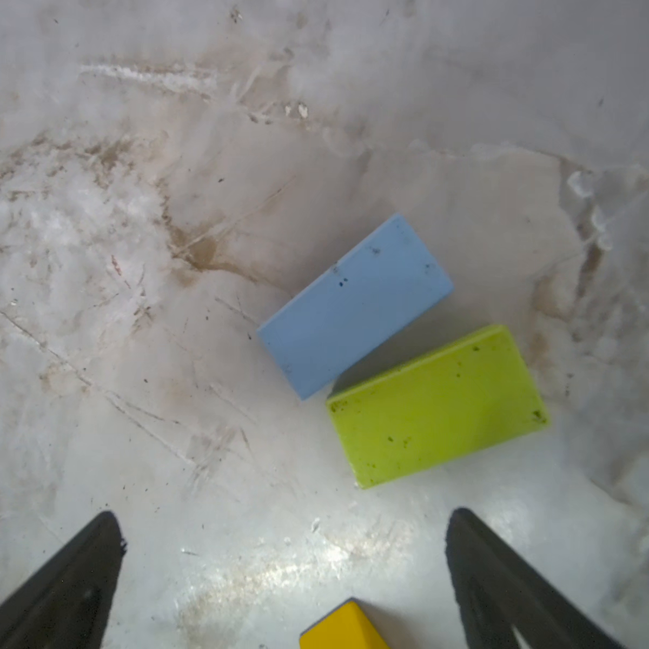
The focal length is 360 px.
Input: right of the claw: the lime wooden block at column 460, row 399? Write 1 for yes and 0 for no.
Output: 1
Input: right of the claw: the blue block at column 381, row 287? Write 1 for yes and 0 for no.
Output: 1
Input: Along the line the hand is pointing, how far ahead of the fingertips does the lime wooden block at column 460, row 399 lie? Tell me briefly.
Output: The lime wooden block at column 460, row 399 is 2.7 centimetres ahead.
